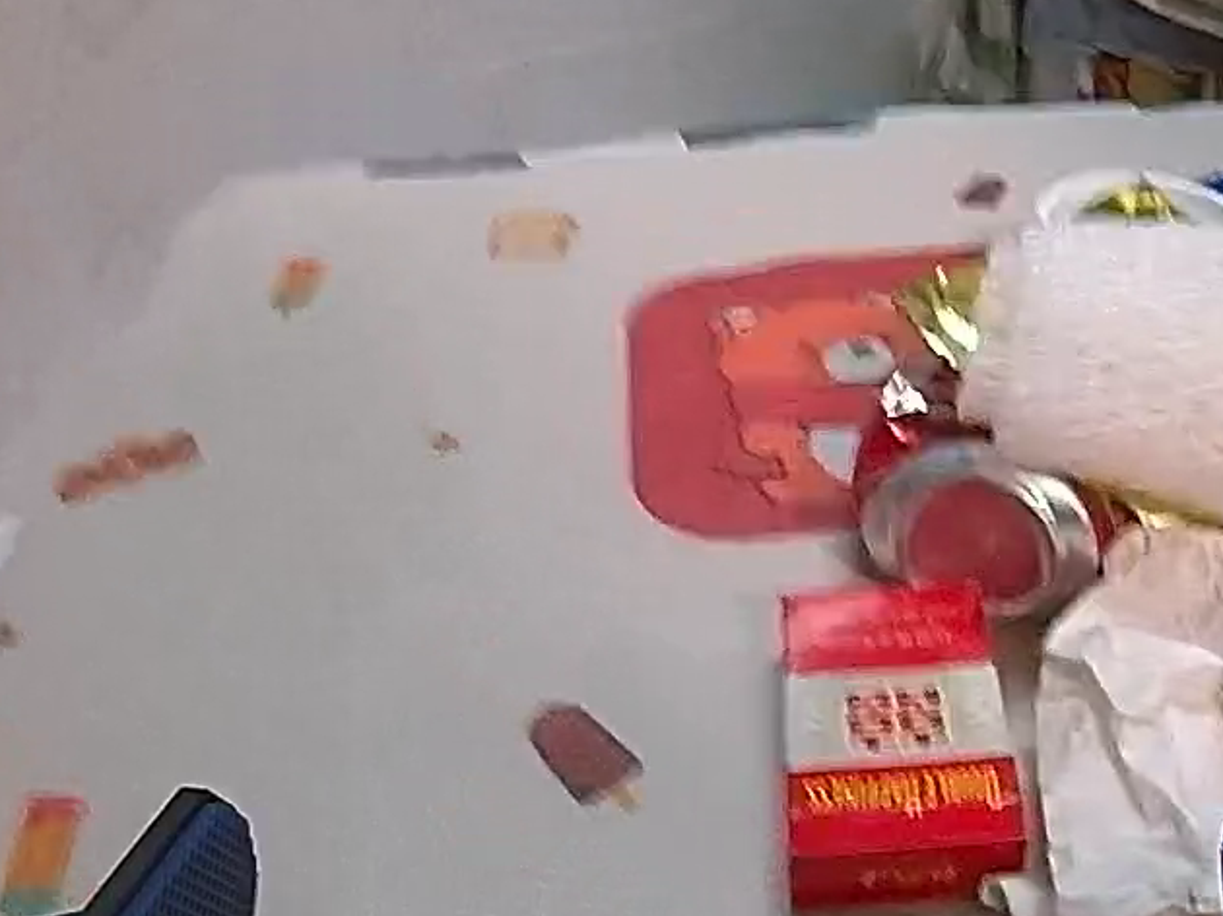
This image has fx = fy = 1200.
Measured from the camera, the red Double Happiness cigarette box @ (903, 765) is 279 millimeters away.
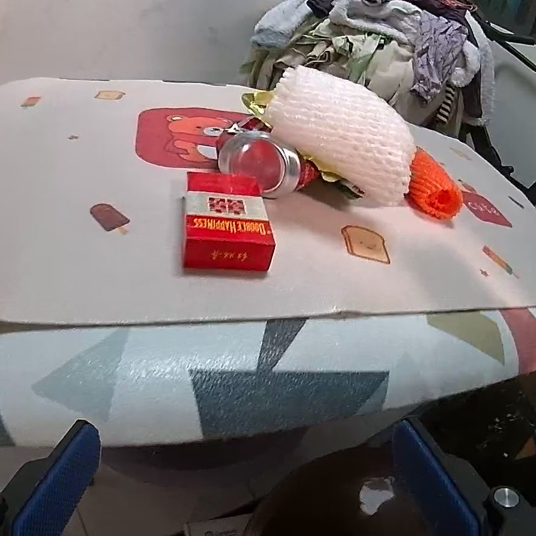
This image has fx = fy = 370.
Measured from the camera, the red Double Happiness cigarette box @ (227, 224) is 230 millimeters away.
